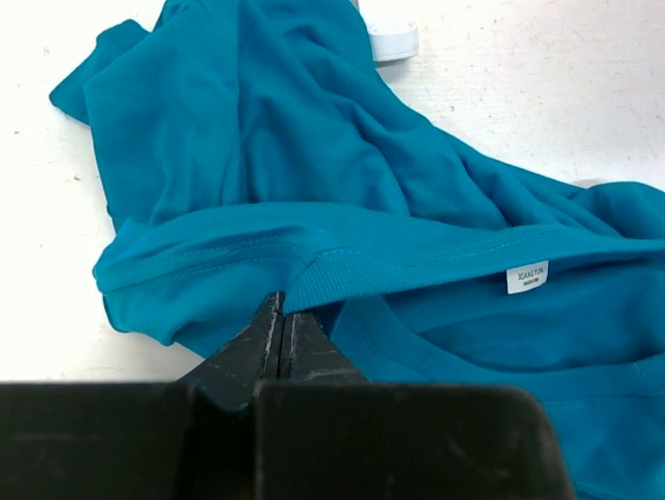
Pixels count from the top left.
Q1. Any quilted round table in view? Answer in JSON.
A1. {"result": false}

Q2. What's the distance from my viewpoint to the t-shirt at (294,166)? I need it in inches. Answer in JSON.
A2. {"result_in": 8.6}

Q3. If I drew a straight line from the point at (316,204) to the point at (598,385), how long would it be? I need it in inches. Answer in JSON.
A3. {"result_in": 5.6}

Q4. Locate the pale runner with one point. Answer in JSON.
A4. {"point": null}

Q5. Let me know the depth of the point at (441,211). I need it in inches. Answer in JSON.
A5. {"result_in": 9.0}

